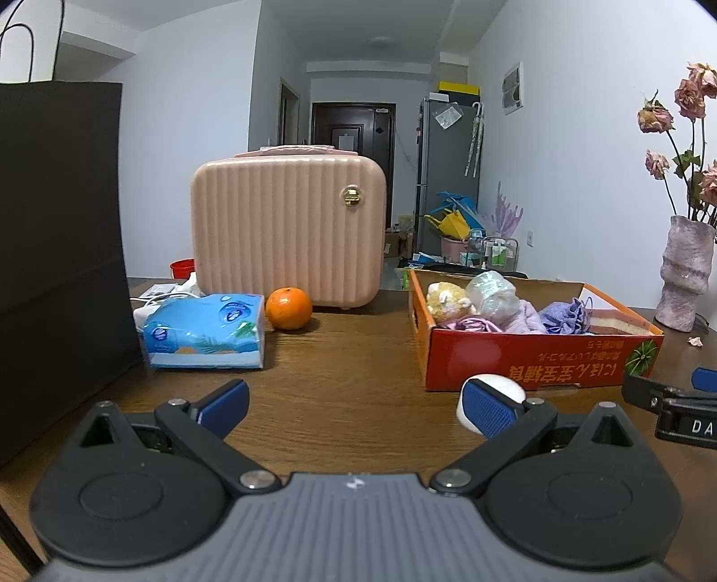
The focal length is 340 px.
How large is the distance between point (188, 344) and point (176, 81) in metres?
3.046

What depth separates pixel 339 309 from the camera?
52.6 centimetres

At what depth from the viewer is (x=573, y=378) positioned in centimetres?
30.8

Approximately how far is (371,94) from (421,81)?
722mm

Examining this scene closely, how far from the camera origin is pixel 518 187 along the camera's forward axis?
1922 millimetres

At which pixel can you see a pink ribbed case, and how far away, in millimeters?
[287, 233], 469 millimeters

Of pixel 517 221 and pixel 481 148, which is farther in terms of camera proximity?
pixel 481 148

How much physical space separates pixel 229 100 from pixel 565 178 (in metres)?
2.471

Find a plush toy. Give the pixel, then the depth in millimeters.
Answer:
(448, 298), 389 millimeters

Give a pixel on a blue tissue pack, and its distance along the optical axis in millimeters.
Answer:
[206, 331], 325 millimeters

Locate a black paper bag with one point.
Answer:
[58, 251]

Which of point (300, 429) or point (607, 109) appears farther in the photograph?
point (607, 109)

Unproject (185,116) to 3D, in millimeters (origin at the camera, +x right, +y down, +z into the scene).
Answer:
(-1465, -1562, 2279)

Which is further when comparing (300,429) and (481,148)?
(481,148)

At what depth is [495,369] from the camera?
1.011ft

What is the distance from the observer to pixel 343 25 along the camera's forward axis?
8.602 ft

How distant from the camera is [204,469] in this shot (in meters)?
0.058

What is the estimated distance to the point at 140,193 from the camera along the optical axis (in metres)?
2.514

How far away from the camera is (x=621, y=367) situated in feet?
0.985

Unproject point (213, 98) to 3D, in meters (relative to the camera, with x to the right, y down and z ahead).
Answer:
(-1.184, -1.668, 2.229)

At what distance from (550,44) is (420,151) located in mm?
1700
